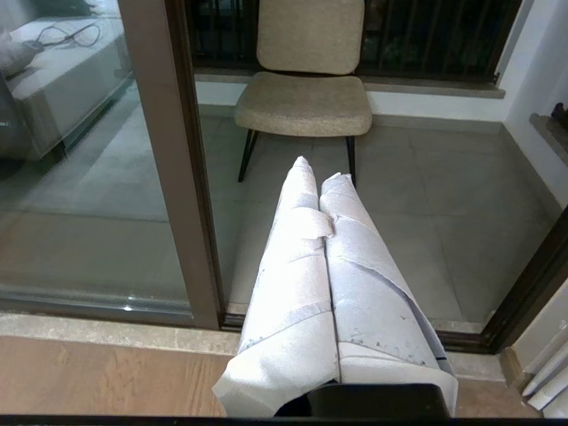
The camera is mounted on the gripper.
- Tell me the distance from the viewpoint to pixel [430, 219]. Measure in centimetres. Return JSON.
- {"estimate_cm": 188}
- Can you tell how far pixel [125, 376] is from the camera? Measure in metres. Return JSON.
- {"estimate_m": 1.25}
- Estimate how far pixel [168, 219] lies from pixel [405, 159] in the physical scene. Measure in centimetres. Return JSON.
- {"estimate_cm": 156}
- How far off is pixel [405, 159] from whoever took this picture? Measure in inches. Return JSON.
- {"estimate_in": 88}
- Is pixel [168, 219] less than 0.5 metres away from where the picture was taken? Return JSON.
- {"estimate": false}
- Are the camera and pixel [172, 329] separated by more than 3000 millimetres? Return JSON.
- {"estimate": false}
